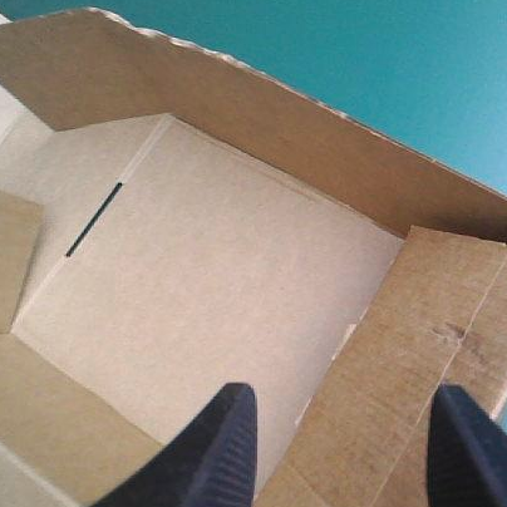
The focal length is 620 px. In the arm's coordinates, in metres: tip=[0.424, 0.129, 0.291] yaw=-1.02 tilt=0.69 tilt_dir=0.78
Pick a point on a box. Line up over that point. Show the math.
Box: pixel (234, 232)
Going straight down, the gripper lands at: (408, 452)
Gap right in the image ≈ -0.105 m
Gap up in the image ≈ 0.127 m
Image right, in the arm's axes = (cos(yaw), sin(yaw)) = (cos(-1.02), sin(-1.02)) = (0.523, -0.852)
Image up, in the arm's axes = (-sin(yaw), cos(yaw)) = (0.852, 0.523)
Move = gap right × image right + gap up × image up = -0.105 × (0.523, -0.852) + 0.127 × (0.852, 0.523) = (0.053, 0.156) m
Goal = tip + move = (0.424, 0.129) + (0.053, 0.156) = (0.477, 0.285) m
Distance to move = √(0.053² + 0.156²) = 0.165 m
Lined up to begin with (within 0.02 m)? 0.165 ≥ 0.02, so no
